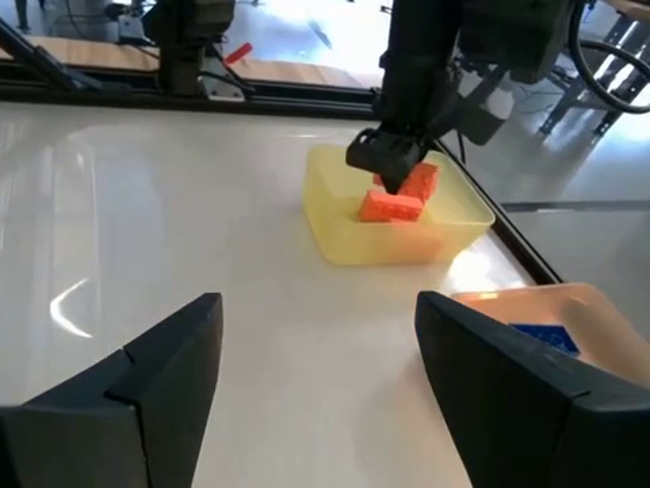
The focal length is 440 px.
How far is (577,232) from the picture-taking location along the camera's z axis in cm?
231.5

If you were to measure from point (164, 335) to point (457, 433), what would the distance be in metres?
0.061

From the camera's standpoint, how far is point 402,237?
0.446 metres

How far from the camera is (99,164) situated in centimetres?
45.0

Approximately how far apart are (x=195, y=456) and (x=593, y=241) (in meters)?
2.595

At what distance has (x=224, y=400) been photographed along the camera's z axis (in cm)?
31.9

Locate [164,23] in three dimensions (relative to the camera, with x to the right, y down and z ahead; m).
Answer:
(-0.188, -0.258, 0.496)

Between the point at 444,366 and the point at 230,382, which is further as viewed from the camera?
the point at 230,382

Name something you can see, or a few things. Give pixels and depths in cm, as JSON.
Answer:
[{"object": "tray", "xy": [379, 244], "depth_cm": 44.6}]

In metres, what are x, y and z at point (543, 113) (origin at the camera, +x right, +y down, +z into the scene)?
(1.531, -0.922, 3.207)

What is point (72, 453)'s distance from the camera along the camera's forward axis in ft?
0.133

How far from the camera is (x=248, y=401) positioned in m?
0.324

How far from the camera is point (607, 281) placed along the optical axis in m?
2.092

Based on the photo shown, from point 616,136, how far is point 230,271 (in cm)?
386.2

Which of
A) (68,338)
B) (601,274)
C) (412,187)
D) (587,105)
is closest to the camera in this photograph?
(68,338)

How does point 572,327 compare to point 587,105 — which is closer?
point 572,327

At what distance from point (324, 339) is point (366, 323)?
48 millimetres

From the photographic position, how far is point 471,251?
0.536m
